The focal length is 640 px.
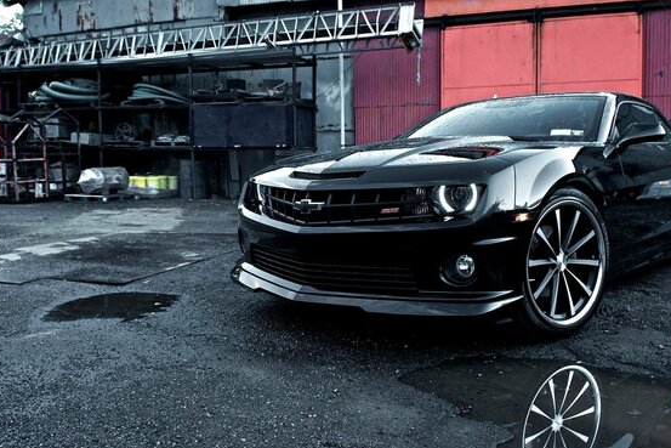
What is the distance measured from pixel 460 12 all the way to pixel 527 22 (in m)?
1.46

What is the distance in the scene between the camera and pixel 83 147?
15.5 metres

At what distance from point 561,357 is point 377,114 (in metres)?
12.4

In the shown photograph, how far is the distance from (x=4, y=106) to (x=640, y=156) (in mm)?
18572

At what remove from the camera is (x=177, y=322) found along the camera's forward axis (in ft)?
11.4

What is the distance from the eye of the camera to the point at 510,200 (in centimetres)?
275

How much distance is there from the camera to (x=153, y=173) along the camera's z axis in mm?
16892

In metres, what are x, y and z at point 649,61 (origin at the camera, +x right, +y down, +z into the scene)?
(6.34, -3.28, 12.73)

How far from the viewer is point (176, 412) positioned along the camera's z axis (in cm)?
223

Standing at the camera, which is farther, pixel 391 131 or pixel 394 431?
pixel 391 131

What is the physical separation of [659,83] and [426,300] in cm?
1215

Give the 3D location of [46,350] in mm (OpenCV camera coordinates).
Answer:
(-1341, 586, 2980)

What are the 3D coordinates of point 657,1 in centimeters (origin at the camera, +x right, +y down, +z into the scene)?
(640, -442, 1256)

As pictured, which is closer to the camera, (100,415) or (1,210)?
(100,415)

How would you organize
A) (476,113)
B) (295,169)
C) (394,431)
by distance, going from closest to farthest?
1. (394,431)
2. (295,169)
3. (476,113)

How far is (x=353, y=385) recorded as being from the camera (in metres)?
2.48

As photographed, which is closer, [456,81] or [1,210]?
[1,210]

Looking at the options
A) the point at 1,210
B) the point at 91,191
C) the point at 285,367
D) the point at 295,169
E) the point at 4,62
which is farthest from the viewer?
the point at 4,62

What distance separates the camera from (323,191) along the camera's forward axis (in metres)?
2.95

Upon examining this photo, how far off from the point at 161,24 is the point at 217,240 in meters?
11.5

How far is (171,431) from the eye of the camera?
207 cm

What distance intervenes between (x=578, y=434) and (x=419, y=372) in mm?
769

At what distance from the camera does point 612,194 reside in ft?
11.2
